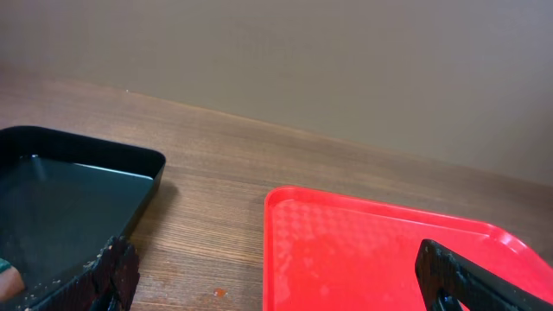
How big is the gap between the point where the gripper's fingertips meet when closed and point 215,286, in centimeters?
19.9

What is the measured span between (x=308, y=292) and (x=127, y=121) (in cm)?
40.1

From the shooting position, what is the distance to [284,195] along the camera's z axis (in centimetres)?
39.3

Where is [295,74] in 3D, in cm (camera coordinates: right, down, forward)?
(3.8, -16.4, 56.4)

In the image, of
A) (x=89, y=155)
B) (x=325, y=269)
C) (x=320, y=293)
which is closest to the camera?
(x=320, y=293)

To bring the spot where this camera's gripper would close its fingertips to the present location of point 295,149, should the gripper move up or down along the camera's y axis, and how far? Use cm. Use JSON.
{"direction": "up", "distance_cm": 4.8}

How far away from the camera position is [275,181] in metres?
0.43

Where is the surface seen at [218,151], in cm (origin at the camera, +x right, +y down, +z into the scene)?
(-9.8, -0.8, 46.6)

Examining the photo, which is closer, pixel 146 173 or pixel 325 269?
pixel 325 269

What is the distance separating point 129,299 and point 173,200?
268 mm

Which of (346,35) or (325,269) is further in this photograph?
(346,35)

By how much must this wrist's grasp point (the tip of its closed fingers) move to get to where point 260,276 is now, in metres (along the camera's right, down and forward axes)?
(-0.016, 0.089, 0.190)

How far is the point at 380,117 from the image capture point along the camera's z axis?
0.62 m

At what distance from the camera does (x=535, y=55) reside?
55.6cm

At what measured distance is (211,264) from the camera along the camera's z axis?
0.28m

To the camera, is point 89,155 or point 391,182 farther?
point 391,182

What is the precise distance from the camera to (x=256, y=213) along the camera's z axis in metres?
0.36

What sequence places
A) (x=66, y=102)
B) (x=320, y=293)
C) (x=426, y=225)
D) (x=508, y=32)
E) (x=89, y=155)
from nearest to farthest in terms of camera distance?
(x=320, y=293)
(x=89, y=155)
(x=426, y=225)
(x=66, y=102)
(x=508, y=32)

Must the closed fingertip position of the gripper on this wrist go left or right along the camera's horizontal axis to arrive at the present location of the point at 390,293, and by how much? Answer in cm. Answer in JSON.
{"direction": "right", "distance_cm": 12.4}

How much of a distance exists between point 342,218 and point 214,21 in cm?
41.0

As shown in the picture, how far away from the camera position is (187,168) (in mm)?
409

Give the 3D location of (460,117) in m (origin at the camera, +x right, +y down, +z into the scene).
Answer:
(0.409, -0.086, 0.622)

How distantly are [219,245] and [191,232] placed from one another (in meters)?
0.04

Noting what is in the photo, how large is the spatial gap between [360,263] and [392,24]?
0.43 m

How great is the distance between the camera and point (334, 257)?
0.33 m

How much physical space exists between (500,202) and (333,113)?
384 mm

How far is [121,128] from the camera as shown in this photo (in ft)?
1.50
